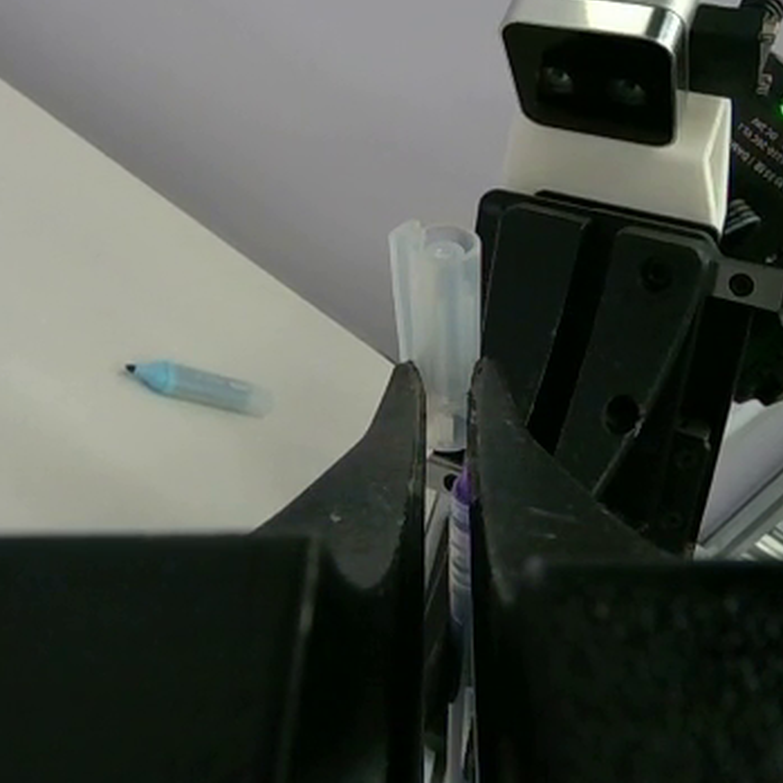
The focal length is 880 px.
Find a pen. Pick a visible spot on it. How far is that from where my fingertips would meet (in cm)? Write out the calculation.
Where the fingertips would meet: at (446, 382), depth ≈ 14.9 cm
Pen: at (171, 380), depth ≈ 56.8 cm
Forward = object depth − fingertip depth = 56.8 − 14.9 = 41.9 cm
Right of the fingertips ≈ -18.3 cm
Down from the fingertips ≈ 5.1 cm
Straight-line distance = √(forward² + right² + down²) = √(41.9² + (-18.3)² + 5.1²) = 46.0 cm
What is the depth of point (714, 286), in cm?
21.2
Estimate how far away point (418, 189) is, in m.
0.79
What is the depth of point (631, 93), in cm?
20.3
